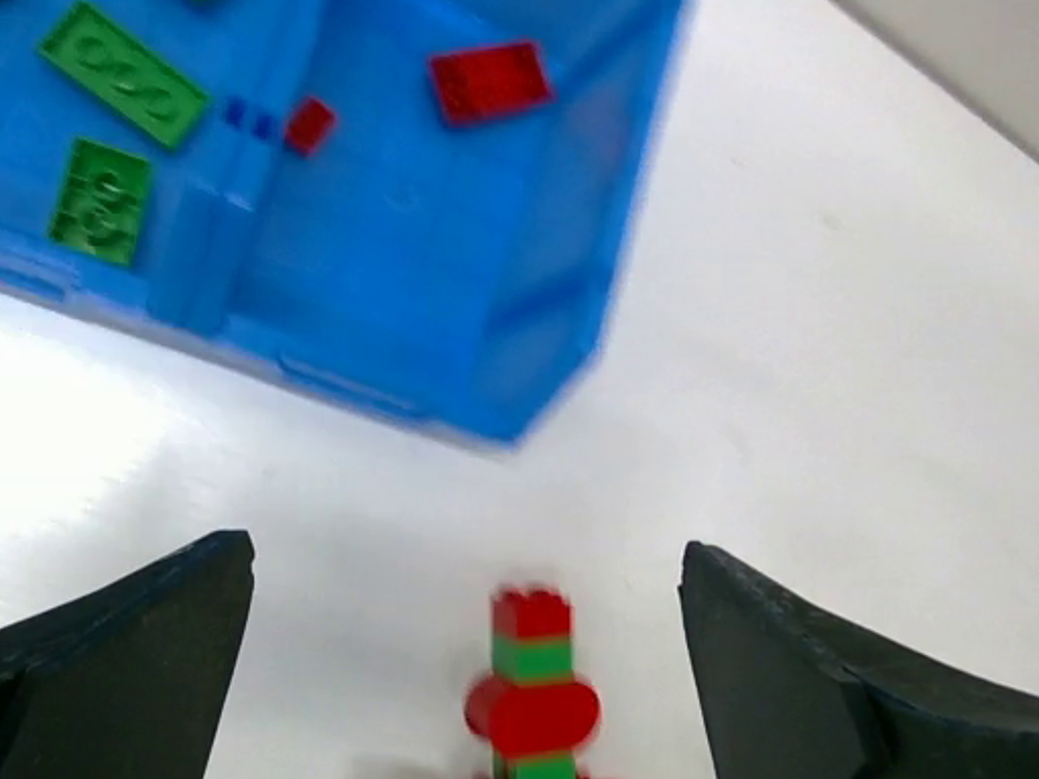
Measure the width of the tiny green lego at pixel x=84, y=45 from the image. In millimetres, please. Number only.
30
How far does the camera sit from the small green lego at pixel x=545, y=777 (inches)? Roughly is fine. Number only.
15
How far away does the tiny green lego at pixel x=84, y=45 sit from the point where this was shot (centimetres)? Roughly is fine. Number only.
34
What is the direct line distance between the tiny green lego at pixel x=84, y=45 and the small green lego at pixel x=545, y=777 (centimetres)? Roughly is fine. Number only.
39
